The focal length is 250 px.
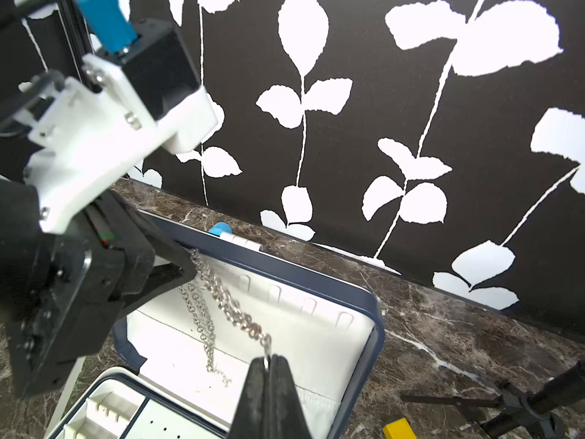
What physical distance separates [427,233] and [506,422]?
261 millimetres

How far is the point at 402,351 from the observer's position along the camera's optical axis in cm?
39.3

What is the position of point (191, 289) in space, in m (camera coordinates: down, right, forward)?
(0.053, -0.082, 0.187)

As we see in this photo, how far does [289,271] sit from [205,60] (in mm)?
448

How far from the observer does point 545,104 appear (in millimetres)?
348

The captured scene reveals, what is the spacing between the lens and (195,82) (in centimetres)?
10.6

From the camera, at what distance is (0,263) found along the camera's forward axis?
0.237 ft

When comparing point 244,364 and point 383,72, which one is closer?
point 244,364

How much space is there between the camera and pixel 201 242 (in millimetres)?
174

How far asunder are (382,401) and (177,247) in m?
0.34

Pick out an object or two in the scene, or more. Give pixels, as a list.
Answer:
- chain (222, 300)

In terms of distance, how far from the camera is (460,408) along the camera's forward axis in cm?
33.6

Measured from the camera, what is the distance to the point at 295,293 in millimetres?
168

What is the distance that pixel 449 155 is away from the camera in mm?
406

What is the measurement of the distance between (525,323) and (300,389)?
502 millimetres

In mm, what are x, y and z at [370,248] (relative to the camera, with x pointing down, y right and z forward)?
(58, 158, 531)

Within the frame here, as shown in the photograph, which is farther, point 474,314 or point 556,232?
point 474,314
